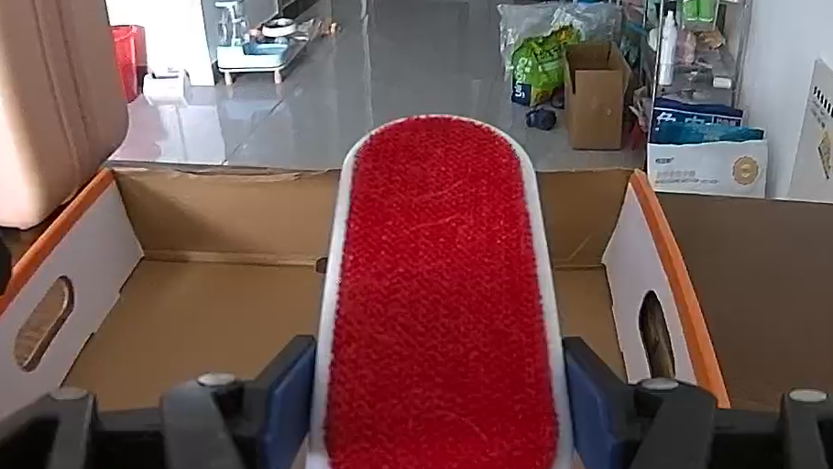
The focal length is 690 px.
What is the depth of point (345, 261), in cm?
14.7
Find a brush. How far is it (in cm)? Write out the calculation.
Position in the image: (443, 327)
Edges: (318, 329), (560, 329)
Size in the image = 560 − 318 = 242 px
Physical size ≈ 4.8 cm
Distance = focal length × physical size ÷ size in the image = 690 × 4.8 ÷ 242 = 13.7 cm
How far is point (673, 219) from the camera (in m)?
0.46
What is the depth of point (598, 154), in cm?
215.6
